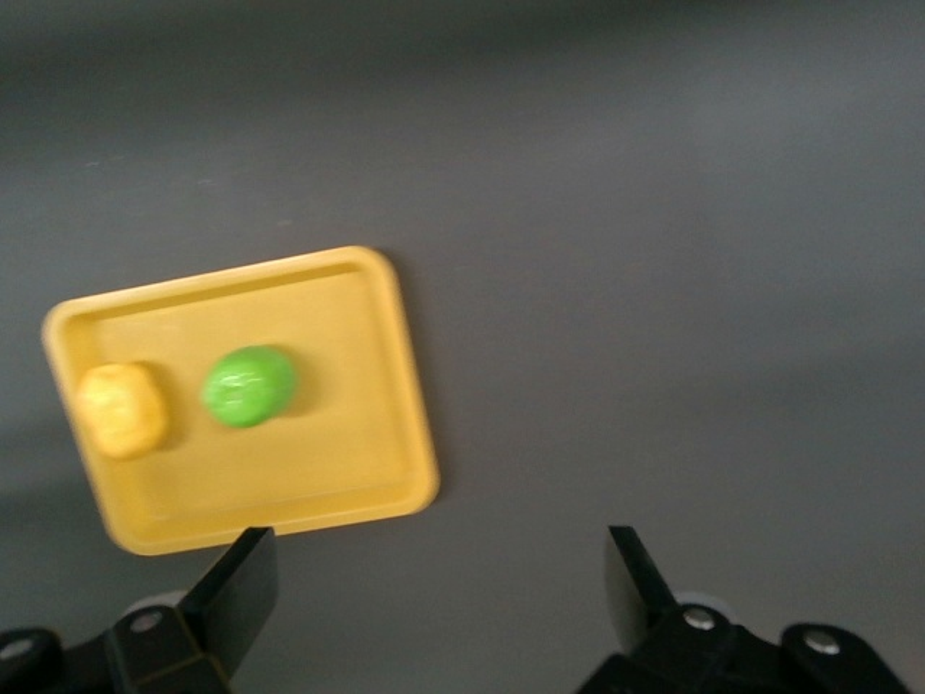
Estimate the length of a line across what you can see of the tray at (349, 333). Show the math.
Real size ≈ 33.7 cm
Edges: (76, 439), (417, 373)
Size in the image = √((417 - 76)² + (439 - 373)²) = 347 px
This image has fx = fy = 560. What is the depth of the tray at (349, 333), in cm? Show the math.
Distance = focal length × real size / size in the image = 560 × 33.7 / 347 = 54.4 cm
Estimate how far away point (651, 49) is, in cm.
49.7
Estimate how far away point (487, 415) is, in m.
0.557
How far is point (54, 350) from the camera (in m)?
0.524
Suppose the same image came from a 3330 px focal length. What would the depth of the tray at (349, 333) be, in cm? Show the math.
Distance = focal length × real size / size in the image = 3330 × 33.7 / 347 = 323.4 cm
